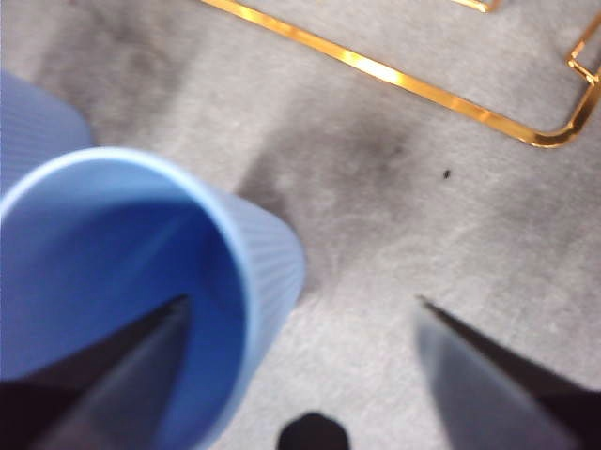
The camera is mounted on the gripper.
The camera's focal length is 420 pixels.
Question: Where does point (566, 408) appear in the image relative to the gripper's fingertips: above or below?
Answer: below

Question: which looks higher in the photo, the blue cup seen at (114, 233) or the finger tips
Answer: the blue cup seen at (114, 233)

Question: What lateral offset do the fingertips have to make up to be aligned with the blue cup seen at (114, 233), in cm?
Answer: 7 left

